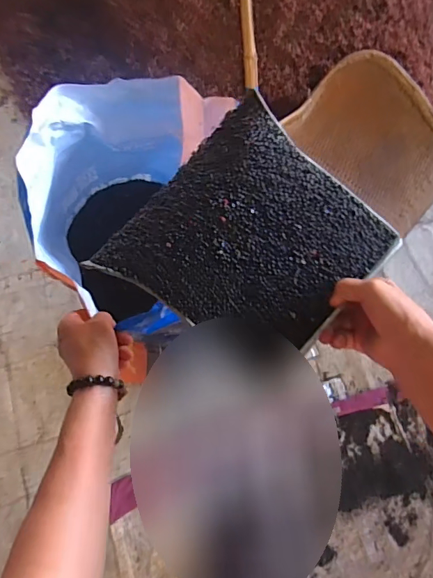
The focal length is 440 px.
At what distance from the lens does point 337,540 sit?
3.813ft

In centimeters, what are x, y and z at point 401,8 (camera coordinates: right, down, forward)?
(60.8, -92.4, 145.9)

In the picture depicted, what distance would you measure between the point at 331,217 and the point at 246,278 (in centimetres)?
10.5

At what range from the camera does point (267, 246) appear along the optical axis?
0.437 meters

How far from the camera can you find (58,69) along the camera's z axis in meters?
1.518

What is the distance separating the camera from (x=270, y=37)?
140.2cm

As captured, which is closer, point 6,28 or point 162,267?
point 162,267

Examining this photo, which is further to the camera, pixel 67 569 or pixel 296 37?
pixel 296 37

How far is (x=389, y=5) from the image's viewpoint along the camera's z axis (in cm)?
143.3

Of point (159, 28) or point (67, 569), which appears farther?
point (159, 28)

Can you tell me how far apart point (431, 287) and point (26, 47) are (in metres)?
1.580

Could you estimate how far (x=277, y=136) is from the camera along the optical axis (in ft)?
1.541

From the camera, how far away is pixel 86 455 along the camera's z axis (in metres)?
0.401

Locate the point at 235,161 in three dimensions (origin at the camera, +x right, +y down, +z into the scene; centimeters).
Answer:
(2.0, -13.3, 46.1)

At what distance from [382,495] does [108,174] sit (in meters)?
1.092

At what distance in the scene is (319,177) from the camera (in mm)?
457

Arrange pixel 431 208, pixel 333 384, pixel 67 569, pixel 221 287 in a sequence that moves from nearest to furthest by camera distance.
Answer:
pixel 67 569, pixel 221 287, pixel 333 384, pixel 431 208

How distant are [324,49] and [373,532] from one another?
145.4 centimetres

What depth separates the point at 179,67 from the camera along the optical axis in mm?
1452

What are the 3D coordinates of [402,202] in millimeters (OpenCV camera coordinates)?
(615, -287, 1468)

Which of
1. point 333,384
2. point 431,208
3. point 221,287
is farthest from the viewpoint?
point 431,208

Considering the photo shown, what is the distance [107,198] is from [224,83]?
80.2cm

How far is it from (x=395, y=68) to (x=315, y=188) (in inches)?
46.71
